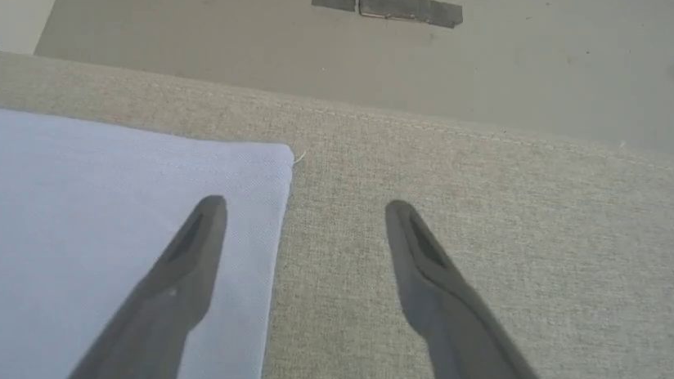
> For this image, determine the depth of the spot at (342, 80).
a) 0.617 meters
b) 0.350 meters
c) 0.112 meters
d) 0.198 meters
a
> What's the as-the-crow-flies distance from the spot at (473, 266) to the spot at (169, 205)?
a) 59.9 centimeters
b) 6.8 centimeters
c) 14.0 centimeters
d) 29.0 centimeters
c
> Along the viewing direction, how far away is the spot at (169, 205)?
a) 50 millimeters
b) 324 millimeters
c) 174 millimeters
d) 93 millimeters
c
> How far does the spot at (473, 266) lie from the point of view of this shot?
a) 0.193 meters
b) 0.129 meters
a
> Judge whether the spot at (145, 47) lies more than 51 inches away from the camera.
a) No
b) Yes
a
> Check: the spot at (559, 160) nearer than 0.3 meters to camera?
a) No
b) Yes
b
